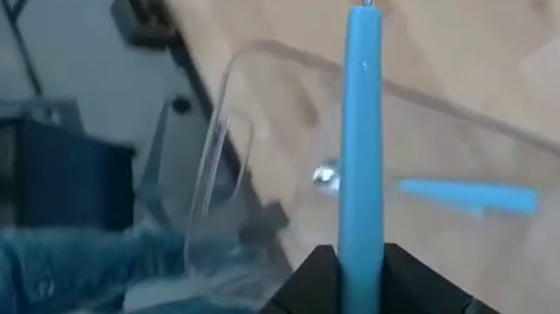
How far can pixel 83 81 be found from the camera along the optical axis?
81.88 inches

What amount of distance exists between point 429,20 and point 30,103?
1273 millimetres

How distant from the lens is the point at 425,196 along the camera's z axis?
30.5 cm

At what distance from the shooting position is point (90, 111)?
206.0cm

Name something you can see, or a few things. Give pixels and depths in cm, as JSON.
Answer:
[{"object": "spoon", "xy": [358, 144], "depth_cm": 9.2}]

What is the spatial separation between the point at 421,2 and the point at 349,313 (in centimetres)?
26.6

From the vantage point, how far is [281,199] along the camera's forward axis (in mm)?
386

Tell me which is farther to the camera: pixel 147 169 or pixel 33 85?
pixel 33 85

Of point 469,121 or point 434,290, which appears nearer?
point 434,290

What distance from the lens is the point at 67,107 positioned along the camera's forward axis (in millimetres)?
1373

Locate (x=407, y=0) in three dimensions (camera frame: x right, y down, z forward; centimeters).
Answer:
(8.9, -10.8, 30.5)

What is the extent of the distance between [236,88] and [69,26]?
2.01m

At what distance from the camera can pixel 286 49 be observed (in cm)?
37.0

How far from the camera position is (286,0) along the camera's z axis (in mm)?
367

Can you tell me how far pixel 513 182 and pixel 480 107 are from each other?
53 mm

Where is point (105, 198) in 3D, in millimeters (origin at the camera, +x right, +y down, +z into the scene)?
(-444, 108, 1145)

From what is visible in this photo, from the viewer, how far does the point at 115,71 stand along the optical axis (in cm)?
191.9

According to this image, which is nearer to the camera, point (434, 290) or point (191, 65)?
point (434, 290)
